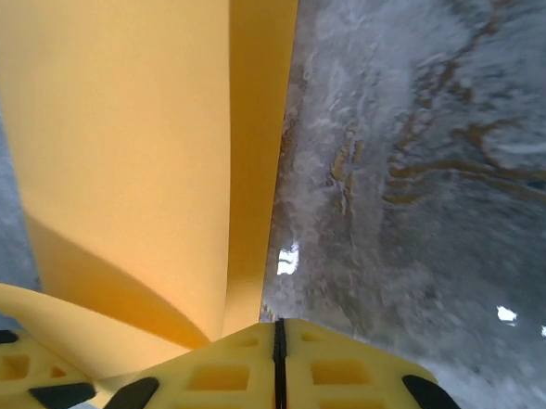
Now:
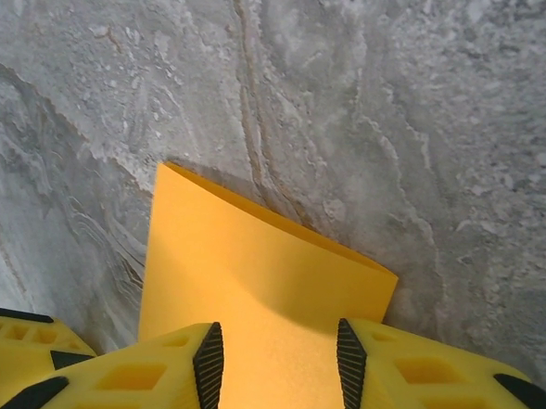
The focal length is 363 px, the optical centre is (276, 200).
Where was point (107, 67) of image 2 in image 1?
out of view
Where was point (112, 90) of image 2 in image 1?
out of view
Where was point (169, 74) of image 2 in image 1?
out of view
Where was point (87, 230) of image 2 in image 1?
out of view
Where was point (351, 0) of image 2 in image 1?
out of view
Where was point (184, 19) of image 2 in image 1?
out of view
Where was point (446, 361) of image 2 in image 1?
on the gripper
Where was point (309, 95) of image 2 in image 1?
out of view
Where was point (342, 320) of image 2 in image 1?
on the gripper
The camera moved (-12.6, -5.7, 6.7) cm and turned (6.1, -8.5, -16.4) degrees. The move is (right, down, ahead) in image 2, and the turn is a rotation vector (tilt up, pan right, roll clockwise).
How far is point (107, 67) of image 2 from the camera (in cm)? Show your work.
Match in image 1: out of view, so can't triangulate
Depth by eye ≈ 15.4 cm
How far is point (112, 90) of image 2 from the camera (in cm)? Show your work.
Match in image 1: out of view, so can't triangulate
Depth by eye ≈ 15.4 cm
